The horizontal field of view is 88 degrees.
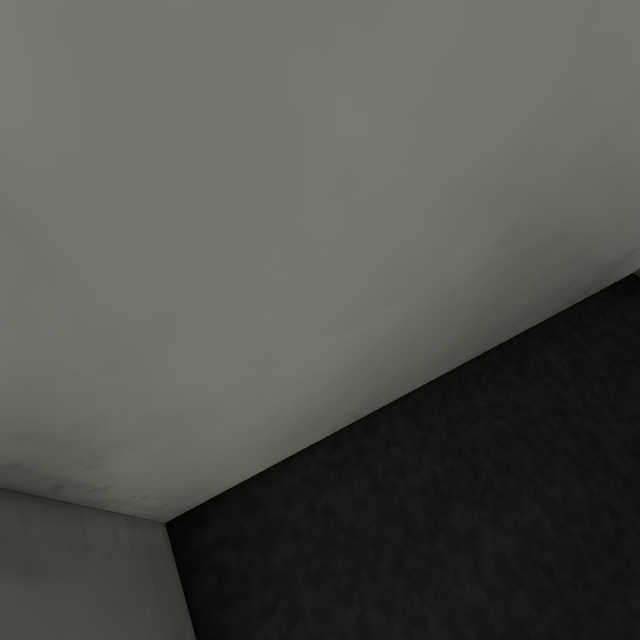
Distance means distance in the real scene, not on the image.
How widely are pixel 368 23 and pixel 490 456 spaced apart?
150.1 cm

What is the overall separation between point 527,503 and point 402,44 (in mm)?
1544

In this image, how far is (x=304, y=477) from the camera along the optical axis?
1154 mm

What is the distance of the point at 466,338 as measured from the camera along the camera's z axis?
1.030 m

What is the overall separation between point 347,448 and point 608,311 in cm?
182.7

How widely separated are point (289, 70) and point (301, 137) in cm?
3.5

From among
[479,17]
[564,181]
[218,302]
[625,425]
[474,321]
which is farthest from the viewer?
[625,425]

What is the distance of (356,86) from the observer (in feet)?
0.600

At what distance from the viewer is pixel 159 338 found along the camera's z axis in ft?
0.904

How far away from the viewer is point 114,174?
0.519 ft

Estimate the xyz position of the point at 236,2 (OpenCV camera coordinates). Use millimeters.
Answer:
(-33, -126, 130)

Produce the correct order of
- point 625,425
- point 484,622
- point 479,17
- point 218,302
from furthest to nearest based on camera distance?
point 625,425
point 484,622
point 218,302
point 479,17

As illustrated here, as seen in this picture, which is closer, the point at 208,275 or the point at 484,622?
the point at 208,275

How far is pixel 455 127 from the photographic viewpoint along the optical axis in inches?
9.76

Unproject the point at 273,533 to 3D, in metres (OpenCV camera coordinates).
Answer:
(-0.149, 0.682, 1.048)

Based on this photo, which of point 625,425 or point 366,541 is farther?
point 625,425

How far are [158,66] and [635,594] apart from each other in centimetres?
185.5

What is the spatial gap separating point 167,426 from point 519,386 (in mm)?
1585

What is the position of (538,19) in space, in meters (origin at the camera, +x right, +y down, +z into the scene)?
(0.138, -0.189, 0.207)

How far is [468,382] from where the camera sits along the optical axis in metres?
1.492

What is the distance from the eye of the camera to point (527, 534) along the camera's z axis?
1.179 metres

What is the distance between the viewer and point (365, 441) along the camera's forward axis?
4.138ft

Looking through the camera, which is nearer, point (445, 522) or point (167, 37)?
point (167, 37)
